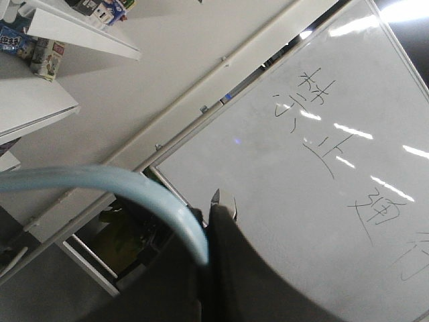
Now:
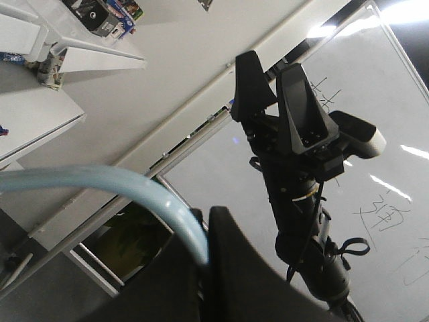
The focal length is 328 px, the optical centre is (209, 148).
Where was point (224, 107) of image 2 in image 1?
[220, 100]
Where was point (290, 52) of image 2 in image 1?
[284, 46]
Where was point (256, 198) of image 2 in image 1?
[250, 191]
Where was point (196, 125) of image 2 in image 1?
[192, 119]
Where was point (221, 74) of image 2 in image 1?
[216, 67]
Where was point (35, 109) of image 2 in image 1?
[26, 96]
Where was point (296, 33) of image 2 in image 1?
[292, 26]
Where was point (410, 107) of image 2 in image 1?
[405, 98]
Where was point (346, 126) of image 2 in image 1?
moved
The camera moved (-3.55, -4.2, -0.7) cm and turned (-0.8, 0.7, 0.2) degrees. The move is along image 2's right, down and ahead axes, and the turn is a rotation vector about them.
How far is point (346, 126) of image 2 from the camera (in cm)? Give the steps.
In image 1: it moved, so can't triangulate
Depth: about 37.9 cm
